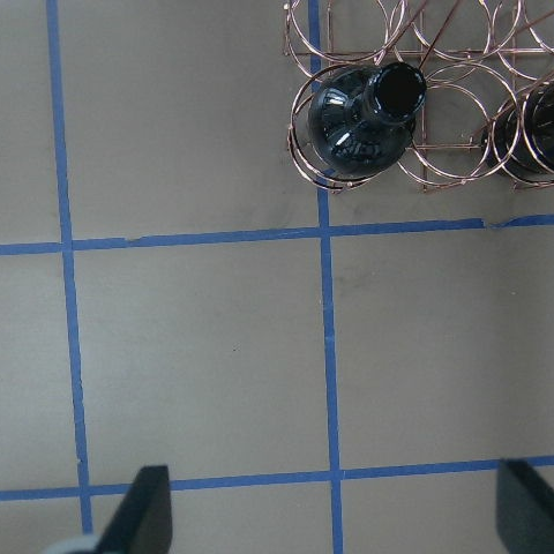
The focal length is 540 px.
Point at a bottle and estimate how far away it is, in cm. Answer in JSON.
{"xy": [383, 95], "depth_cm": 25.7}
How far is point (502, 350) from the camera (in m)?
0.527
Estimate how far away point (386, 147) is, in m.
0.338
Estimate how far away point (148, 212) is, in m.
0.510
